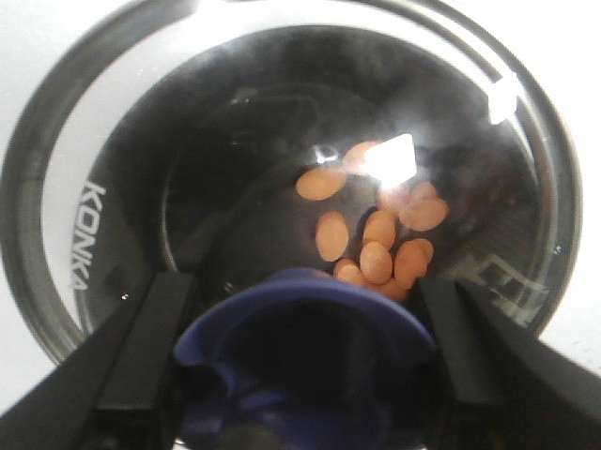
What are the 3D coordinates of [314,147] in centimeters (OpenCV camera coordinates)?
(0.7, -3.1, 24.5)

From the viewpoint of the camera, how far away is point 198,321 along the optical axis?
9.2cm

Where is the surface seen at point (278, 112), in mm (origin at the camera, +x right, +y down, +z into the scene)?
(-12, -48, 238)

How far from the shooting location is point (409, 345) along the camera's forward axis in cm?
9.3

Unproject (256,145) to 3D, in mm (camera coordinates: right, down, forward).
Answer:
(-23, -32, 242)

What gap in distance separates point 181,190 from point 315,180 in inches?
2.77

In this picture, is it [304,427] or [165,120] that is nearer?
[304,427]

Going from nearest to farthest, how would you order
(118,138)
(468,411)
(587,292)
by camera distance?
(468,411) < (118,138) < (587,292)

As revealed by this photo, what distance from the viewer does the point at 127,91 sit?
8.76 inches

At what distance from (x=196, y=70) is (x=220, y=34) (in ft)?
0.065

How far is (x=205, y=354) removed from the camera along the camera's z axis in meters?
0.094

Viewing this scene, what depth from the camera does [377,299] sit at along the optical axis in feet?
0.300

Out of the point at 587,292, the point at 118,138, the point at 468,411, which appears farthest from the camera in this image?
the point at 587,292

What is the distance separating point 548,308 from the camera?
0.220 meters

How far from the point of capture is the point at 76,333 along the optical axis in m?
0.198

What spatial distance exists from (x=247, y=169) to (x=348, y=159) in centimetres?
5.4

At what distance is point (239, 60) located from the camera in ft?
0.719

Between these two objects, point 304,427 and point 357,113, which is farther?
point 357,113

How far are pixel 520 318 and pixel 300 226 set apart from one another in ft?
0.372

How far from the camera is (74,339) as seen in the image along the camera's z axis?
0.637 ft

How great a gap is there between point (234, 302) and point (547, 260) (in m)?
0.179

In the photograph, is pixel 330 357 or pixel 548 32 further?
pixel 548 32
